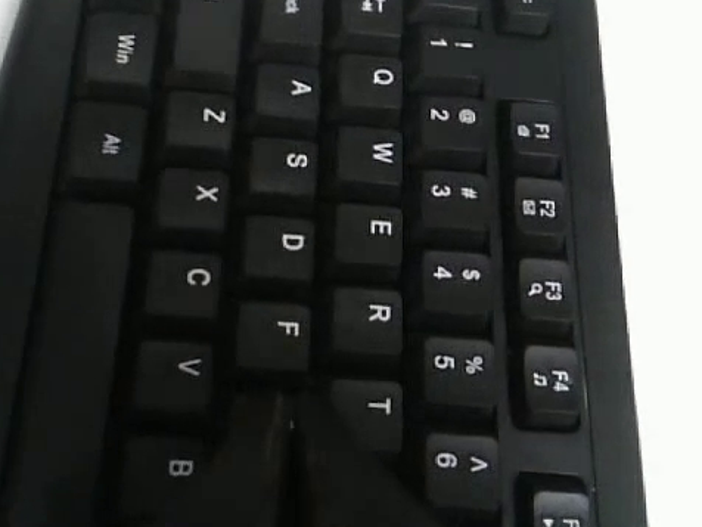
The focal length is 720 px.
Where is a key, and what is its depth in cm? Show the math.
Pixel: (210, 22)
Edge pixels: (178, 18), (241, 25)
Apparent size = √((241 - 178)² + (25 - 18)²) = 63 px
Real size ≈ 1.4 cm
Depth = focal length × real size / apparent size = 720 × 1.4 / 63 = 16.0 cm
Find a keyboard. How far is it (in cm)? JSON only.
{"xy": [285, 173], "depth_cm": 15.7}
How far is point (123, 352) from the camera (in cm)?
14.4
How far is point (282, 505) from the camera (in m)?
0.092
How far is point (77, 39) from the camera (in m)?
0.167
